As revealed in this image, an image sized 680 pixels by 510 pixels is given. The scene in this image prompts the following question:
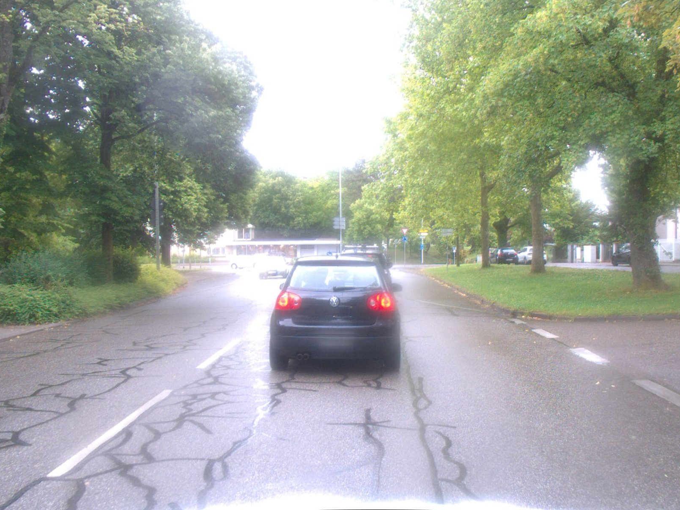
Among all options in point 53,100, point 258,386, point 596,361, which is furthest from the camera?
point 53,100

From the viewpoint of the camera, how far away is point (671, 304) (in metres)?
15.4

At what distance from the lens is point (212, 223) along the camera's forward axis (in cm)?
5418

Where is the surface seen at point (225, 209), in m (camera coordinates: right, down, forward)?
(-8.82, -3.35, 53.51)

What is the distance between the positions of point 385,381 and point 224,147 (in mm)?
16012

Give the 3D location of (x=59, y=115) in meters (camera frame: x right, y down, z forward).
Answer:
(-8.63, -4.09, 21.57)

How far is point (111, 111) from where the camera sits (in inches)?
1008

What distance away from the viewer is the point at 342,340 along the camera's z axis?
842 cm

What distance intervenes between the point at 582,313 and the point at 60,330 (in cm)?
1192

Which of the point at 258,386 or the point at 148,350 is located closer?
the point at 258,386

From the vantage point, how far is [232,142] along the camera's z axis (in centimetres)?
2301

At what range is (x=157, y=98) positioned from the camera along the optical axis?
2246 centimetres

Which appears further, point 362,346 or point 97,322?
point 97,322

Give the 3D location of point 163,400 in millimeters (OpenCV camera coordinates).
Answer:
(-1833, 1440, 7241)

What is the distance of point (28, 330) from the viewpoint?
49.8 feet

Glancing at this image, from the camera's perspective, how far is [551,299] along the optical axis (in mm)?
19122

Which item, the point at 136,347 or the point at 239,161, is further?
the point at 239,161

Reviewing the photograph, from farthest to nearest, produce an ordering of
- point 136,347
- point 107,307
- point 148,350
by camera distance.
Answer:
point 107,307
point 136,347
point 148,350

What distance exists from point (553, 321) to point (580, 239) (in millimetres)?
61207

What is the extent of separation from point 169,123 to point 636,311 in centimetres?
1870

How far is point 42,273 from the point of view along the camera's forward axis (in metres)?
18.1

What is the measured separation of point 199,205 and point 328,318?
3921 cm

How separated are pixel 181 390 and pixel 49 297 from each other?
1115 cm
